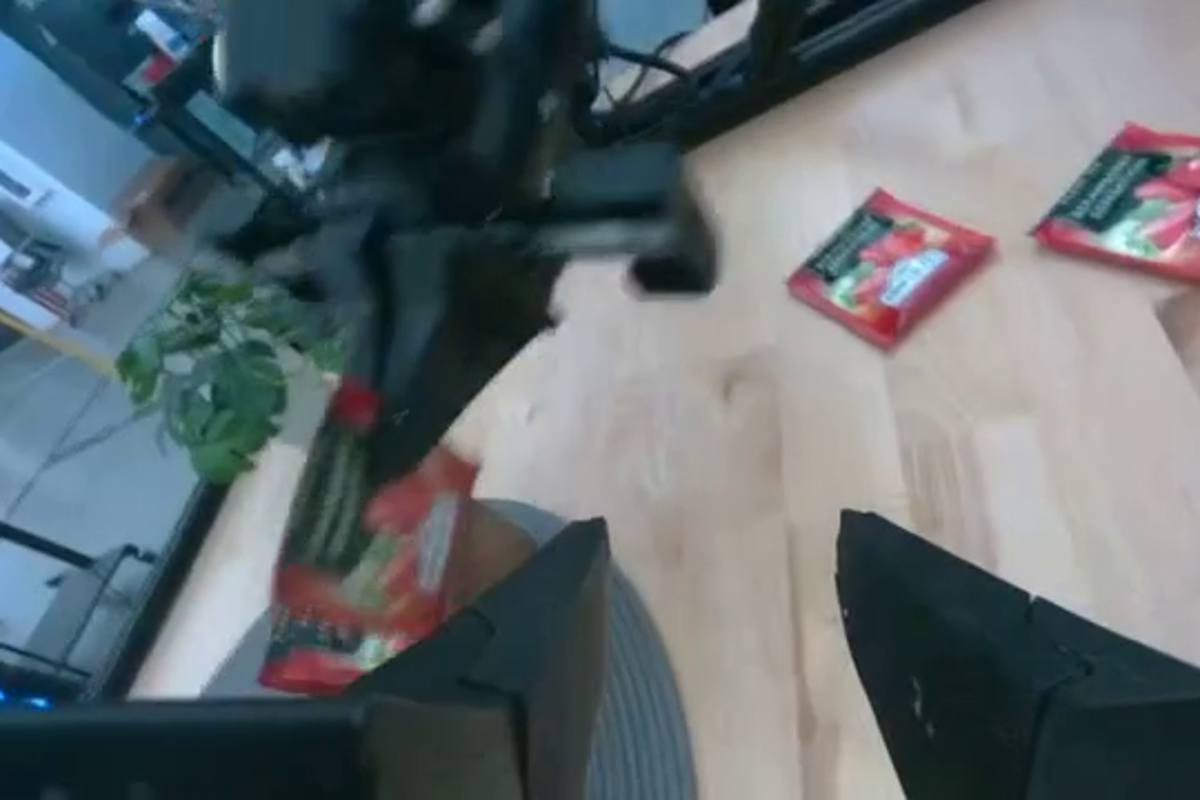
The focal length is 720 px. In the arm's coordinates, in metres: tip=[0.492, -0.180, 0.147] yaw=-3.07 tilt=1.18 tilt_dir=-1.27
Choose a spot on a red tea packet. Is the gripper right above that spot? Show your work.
Red tea packet: at (361, 574)
Spot straight below the gripper: (940, 791)
Error right in the image: about -0.126 m
Error up in the image: about 0.047 m
Image right, in the arm's axes = (cos(yaw), sin(yaw)) = (cos(-3.07), sin(-3.07)) = (-0.997, -0.072)
Image up, in the arm's axes = (-sin(yaw), cos(yaw)) = (0.072, -0.997)
Move = error right * image right + error up * image up = -0.126 * (-0.997, -0.072) + 0.047 * (0.072, -0.997) = (0.129, -0.038) m
Target = tip + move = (0.492, -0.180) + (0.129, -0.038) = (0.621, -0.218) m
Distance to move = sqrt(0.129^2 + (-0.038)^2) = 0.134 m
Lined up (within 0.02 m)? 0.134 >= 0.02, so no
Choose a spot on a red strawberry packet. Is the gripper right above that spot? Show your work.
Red strawberry packet: at (1181, 203)
Spot straight below the gripper: (940, 791)
Error right in the image: about 0.138 m
Error up in the image: about 0.170 m
Image right, in the arm's axes = (cos(yaw), sin(yaw)) = (cos(-3.07), sin(-3.07)) = (-0.997, -0.072)
Image up, in the arm's axes = (-sin(yaw), cos(yaw)) = (0.072, -0.997)
Move = error right * image right + error up * image up = 0.138 * (-0.997, -0.072) + 0.170 * (0.072, -0.997) = (-0.125, -0.179) m
Target = tip + move = (0.492, -0.180) + (-0.125, -0.179) = (0.367, -0.359) m
Distance to move = sqrt((-0.125)^2 + (-0.179)^2) = 0.218 m
Lined up (within 0.02 m)? 0.218 >= 0.02, so no
